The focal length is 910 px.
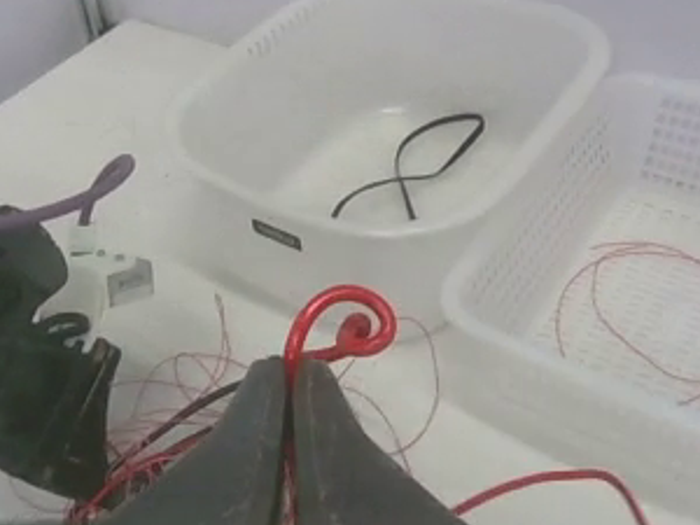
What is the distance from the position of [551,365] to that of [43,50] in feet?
2.676

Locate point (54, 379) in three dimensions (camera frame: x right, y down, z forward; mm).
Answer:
(-172, 68, 519)

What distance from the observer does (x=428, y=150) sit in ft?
2.963

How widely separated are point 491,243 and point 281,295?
0.627 ft

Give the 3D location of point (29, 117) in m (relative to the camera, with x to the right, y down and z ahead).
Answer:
(-0.357, -0.161, 0.993)

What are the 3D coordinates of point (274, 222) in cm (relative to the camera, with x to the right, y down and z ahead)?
(-5.6, -2.9, 67.0)

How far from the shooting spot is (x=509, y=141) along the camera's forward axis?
2.923ft

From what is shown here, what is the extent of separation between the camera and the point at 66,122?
98.1cm

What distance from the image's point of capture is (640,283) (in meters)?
0.762

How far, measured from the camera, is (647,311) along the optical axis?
2.423 ft

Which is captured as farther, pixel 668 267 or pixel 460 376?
pixel 668 267

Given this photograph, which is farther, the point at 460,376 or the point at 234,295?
the point at 234,295

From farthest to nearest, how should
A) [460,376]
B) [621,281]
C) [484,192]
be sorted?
[621,281] → [460,376] → [484,192]

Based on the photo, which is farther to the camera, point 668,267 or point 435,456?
point 668,267

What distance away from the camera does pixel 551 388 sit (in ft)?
1.953

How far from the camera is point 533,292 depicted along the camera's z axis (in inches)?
28.92

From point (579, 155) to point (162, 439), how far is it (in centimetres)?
40.0

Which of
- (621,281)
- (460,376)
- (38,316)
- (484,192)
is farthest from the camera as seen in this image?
(621,281)

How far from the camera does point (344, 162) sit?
0.896 metres

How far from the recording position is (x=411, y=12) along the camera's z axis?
878 mm

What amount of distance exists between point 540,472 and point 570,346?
11.8 cm

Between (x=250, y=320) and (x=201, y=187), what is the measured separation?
0.125 m

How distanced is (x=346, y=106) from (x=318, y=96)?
0.040m
